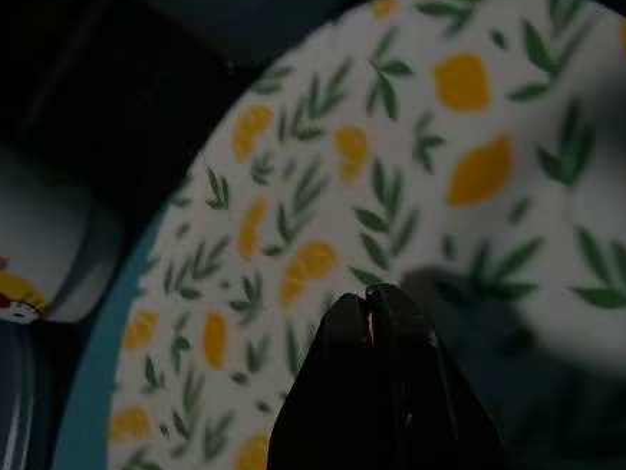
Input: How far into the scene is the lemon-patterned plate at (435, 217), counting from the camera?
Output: About 4.9 in
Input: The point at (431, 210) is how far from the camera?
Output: About 5.0 in
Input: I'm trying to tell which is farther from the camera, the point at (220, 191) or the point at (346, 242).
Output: The point at (220, 191)
